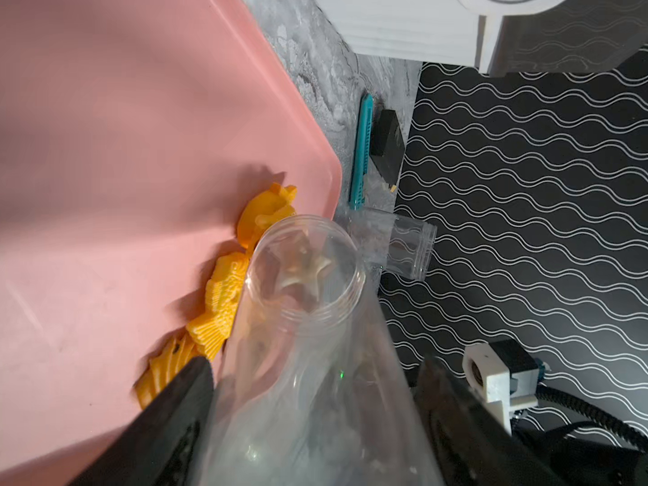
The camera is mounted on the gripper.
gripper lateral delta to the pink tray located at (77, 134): left 87mm
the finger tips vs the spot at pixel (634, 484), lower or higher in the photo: higher
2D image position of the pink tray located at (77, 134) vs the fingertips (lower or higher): higher
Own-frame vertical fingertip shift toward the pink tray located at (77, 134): up
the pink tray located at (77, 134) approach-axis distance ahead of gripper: 47mm
